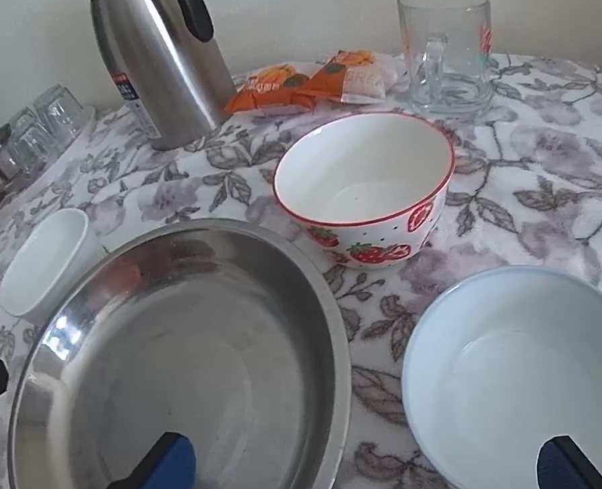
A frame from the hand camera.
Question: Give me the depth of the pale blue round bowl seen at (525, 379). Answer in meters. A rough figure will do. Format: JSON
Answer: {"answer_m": 0.17}

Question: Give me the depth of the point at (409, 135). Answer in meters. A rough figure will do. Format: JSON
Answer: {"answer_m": 0.28}

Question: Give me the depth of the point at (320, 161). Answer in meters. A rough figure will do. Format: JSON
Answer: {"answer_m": 0.30}

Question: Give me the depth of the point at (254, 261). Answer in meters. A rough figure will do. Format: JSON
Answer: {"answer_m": 0.24}

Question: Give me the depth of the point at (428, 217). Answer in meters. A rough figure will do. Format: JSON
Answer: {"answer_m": 0.23}

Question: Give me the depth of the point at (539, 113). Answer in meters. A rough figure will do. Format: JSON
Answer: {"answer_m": 0.33}

